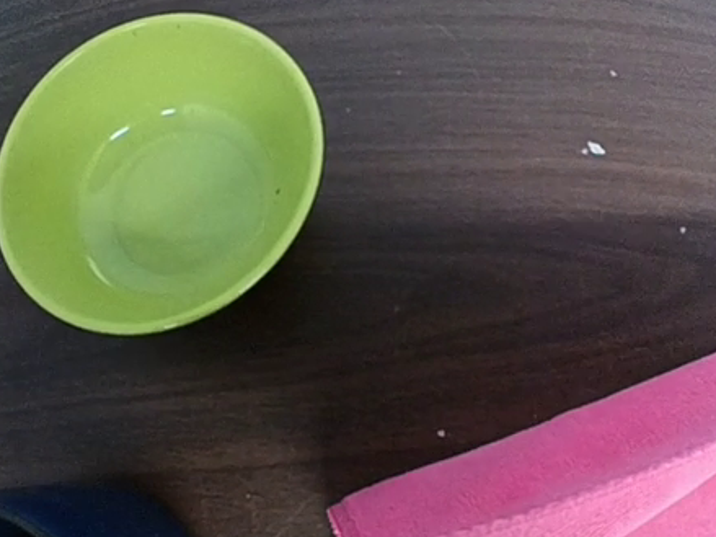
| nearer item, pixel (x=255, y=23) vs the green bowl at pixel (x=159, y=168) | The green bowl at pixel (x=159, y=168) |
